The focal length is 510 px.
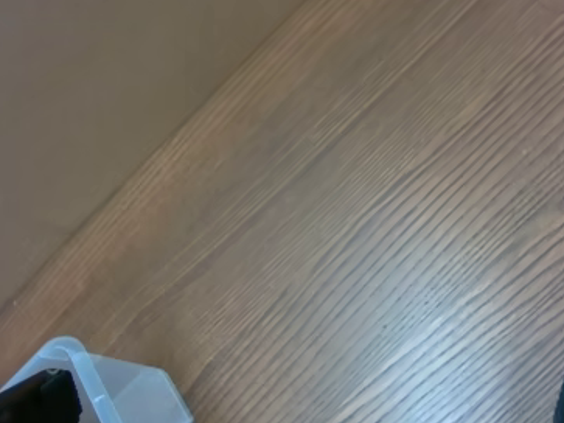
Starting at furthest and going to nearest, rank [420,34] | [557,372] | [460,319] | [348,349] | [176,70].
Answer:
1. [176,70]
2. [420,34]
3. [348,349]
4. [460,319]
5. [557,372]

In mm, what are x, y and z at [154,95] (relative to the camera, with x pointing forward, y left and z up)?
(581, 143, 131)

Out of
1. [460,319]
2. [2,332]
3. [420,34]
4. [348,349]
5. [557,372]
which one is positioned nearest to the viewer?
[557,372]

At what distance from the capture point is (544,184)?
433 mm

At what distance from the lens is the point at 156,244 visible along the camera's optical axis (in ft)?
1.938

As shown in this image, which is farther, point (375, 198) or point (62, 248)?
point (62, 248)

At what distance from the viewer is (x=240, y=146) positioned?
58.4 centimetres

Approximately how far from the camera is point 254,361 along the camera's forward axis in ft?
1.632

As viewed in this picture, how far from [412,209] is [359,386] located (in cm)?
17.1

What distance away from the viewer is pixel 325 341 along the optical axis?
474 mm

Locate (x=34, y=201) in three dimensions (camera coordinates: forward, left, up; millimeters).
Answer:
(584, 278, 11)

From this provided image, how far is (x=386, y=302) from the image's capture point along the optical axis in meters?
0.461

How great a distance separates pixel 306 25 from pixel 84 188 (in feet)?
1.076

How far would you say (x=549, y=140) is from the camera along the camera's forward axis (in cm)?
44.2

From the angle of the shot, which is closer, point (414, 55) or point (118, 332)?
point (414, 55)

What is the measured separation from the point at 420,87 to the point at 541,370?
0.950 ft

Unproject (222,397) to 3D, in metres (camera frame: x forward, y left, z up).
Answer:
(0.500, 0.057, -0.183)

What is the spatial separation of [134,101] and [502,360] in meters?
0.454

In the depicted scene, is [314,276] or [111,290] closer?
[314,276]

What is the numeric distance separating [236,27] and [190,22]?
6.1 cm

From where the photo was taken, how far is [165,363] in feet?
1.767

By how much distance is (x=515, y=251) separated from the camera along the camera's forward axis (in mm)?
427

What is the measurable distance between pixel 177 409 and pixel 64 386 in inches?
17.10
